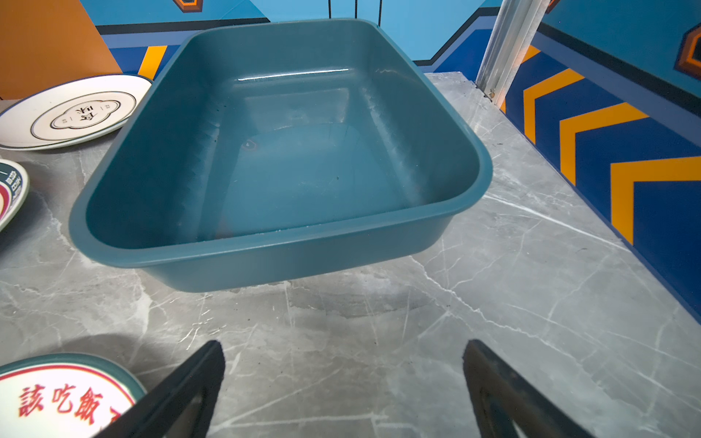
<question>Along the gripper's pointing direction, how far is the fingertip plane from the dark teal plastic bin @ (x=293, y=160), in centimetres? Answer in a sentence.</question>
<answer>Along where the gripper points, the separation between its tips and the dark teal plastic bin @ (x=293, y=160) is 19.7cm.</answer>
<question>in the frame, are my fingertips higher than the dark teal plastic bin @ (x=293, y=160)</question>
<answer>No.</answer>
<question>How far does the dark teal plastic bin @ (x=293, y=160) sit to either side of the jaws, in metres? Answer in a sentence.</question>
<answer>The lateral move that lines the hand up with the dark teal plastic bin @ (x=293, y=160) is 0.055m left.</answer>
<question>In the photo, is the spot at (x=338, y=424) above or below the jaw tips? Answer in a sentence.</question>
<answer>The spot at (x=338, y=424) appears below the jaw tips in the photo.</answer>
